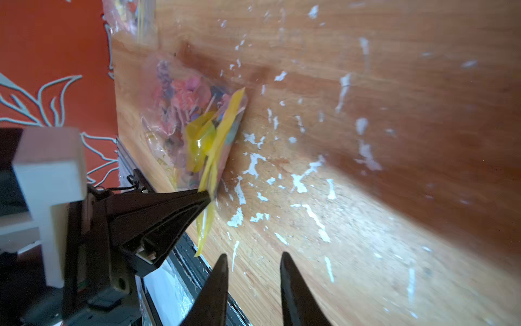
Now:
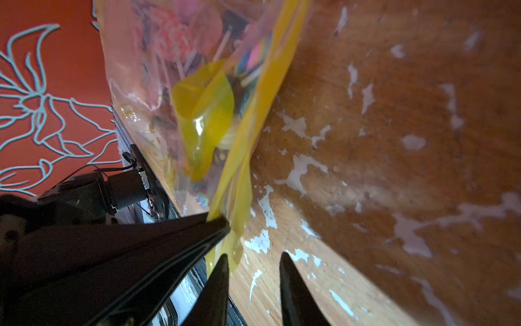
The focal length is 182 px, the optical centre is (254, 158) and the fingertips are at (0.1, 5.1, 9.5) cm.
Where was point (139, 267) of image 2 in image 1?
[166, 209]
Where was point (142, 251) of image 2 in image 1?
[166, 203]
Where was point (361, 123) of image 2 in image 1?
[275, 134]
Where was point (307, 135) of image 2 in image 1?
[255, 142]
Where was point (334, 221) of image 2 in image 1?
[271, 187]
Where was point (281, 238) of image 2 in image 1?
[248, 209]
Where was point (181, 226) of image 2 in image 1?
[184, 194]
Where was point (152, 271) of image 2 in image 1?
[173, 212]
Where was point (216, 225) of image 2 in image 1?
[203, 194]
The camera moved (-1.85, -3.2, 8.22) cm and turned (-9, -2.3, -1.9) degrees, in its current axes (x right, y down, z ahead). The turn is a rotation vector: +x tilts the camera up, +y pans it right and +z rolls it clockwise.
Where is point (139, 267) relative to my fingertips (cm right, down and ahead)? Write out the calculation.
In image 1: (166, 209)
Lens distortion: small
Corrected for the turn = (166, 209) rotated by (9, 2.3, 1.9) degrees = (176, 176)
Parallax in y = 176 − 267 = -91 px
Pixels from centre = 176 − 158 = 18 px
Depth = (focal length × move down − pixels from centre × move ahead) / parallax = (182 × (-3.2) − 18 × 8.22) / (-91) = (-582.4 − 147.96) / (-91) = -730.36 / (-91) = 8.0 cm
Right of the camera ≈ -5.1 cm
Down from the camera ≈ 4.5 cm
Offset = (right, down, depth) − fingertips = (-5.1, 4.5, 8.0) − (0.1, 5.1, 9.5) = (-5.2, -0.6, -1.5) cm
Would the fingertips close on that exact spot? no
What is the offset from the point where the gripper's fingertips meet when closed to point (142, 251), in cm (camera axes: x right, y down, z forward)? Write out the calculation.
In image 1: (166, 203)
Lens distortion: small
Corrected for the turn = (166, 203) rotated by (9, 2.3, 1.9) degrees = (176, 170)
Parallax in y = 170 − 251 = -81 px
Pixels from centre = 170 − 158 = 12 px
Depth = (focal length × move down − pixels from centre × move ahead) / parallax = (182 × (-3.2) − 12 × 8.22) / (-81) = (-582.4 − 98.64) / (-81) = -681.04 / (-81) = 8.4 cm
Right of the camera ≈ -5.2 cm
Down from the camera ≈ 4.0 cm
Offset = (right, down, depth) − fingertips = (-5.2, 4.0, 8.4) − (0.1, 5.1, 9.5) = (-5.3, -1.1, -1.1) cm
Would the fingertips close on that exact spot? no
